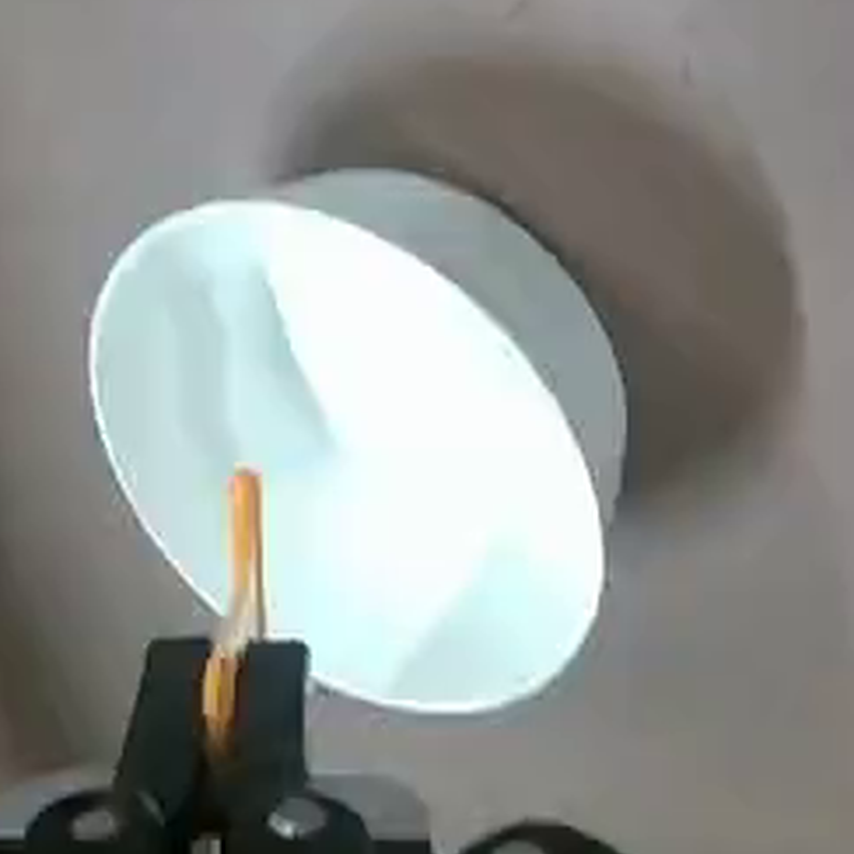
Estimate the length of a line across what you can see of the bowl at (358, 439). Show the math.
Physical span ≈ 11.4 cm
Opposite edges: (91, 393), (620, 475)
Apparent span = √((620 - 91)² + (475 - 393)²) = 535 px
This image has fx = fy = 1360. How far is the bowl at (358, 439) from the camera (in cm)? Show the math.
Distance from the camera = focal length × physical span / apparent span = 1360 × 11.4 / 535 = 29.0 cm
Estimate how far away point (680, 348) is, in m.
0.27
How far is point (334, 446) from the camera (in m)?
0.32
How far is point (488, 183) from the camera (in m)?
0.28
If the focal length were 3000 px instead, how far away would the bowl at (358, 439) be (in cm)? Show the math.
Distance from the camera = focal length × physical span / apparent span = 3000 × 11.4 / 535 = 63.9 cm
